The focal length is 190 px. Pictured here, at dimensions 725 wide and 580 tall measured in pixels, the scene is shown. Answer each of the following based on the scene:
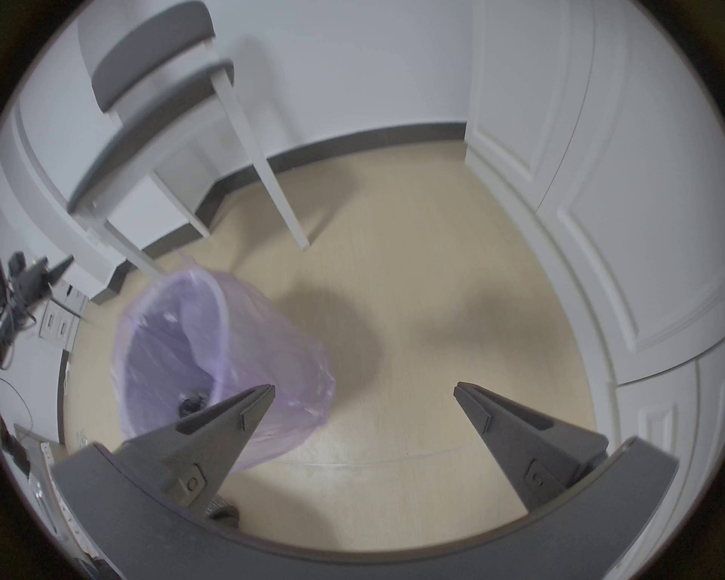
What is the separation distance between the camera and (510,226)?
0.439 m

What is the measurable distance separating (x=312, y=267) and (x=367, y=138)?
0.622 metres

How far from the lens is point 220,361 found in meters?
0.132

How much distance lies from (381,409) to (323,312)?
222 millimetres

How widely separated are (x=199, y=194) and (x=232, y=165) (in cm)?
19.3

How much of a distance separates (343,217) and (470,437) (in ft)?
1.937

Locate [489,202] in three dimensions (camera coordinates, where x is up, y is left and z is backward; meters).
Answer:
(0.262, -0.380, -0.489)

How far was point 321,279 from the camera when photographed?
1.481ft

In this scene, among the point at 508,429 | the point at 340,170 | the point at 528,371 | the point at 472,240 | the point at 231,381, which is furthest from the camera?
the point at 340,170

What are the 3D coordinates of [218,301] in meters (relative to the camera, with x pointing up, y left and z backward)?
(-0.011, 0.139, -0.165)

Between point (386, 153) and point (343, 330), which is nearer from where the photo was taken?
point (343, 330)

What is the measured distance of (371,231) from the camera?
49.8cm

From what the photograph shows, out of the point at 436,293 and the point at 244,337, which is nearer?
the point at 244,337

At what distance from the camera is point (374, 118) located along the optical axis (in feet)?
2.012

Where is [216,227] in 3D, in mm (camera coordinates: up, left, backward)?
(254, 594, -663)

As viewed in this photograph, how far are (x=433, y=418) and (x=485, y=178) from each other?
26.97 inches

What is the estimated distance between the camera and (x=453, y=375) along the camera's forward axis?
0.311m

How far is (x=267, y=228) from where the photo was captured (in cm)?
58.1

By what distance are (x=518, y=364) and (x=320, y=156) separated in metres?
0.956

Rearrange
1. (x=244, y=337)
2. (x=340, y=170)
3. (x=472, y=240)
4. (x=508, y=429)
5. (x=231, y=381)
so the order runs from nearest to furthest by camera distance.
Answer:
(x=508, y=429)
(x=231, y=381)
(x=244, y=337)
(x=472, y=240)
(x=340, y=170)

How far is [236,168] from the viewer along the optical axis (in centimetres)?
69.3

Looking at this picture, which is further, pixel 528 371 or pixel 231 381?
pixel 528 371

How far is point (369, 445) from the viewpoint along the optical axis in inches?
10.98
